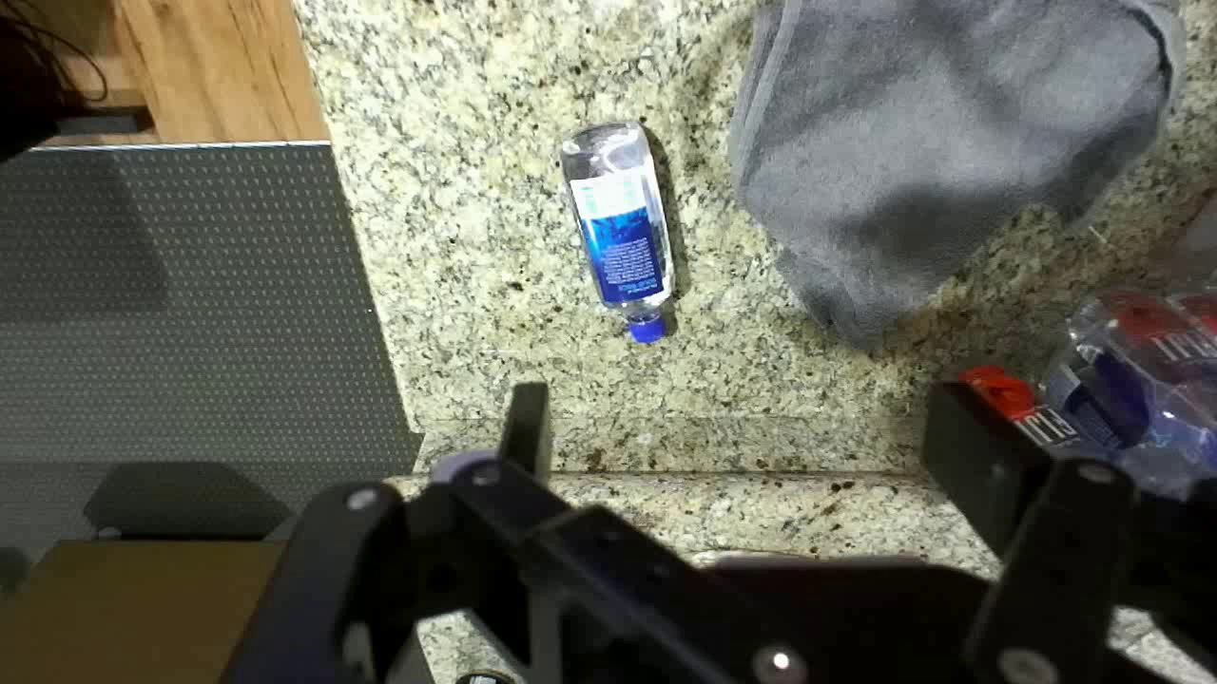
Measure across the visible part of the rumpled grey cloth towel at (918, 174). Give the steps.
Real size ≈ 26.1 cm
Endpoints: (732, 174), (1118, 174)
Size in the image = 1118 - 732 = 386 px
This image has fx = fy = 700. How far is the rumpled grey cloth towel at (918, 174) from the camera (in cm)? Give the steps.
Depth = focal length × real size / size in the image = 700 × 26.1 / 386 = 47.3 cm
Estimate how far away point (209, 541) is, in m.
2.182
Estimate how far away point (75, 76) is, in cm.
135.8
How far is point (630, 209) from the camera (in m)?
0.495
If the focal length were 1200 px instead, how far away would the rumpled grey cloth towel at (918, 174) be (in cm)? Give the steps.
Depth = focal length × real size / size in the image = 1200 × 26.1 / 386 = 81.1 cm
